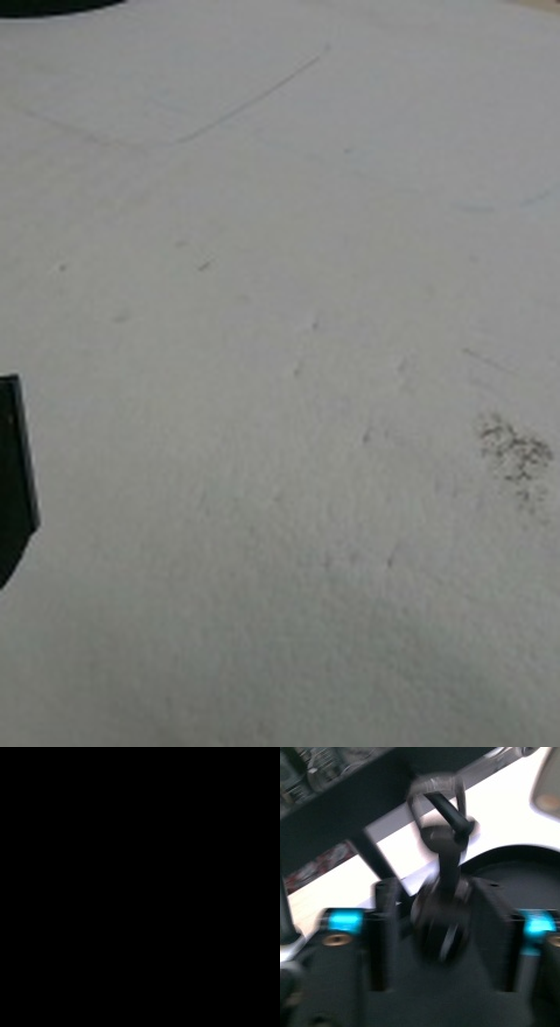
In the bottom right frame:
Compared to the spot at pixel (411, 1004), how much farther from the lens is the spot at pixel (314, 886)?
Roughly 4.5 in.
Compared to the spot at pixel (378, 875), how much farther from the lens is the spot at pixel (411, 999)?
Roughly 2.9 in.
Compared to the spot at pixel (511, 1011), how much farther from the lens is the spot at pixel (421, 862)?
Roughly 4.2 in.
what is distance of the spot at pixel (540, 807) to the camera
Roughly 6.0 in.
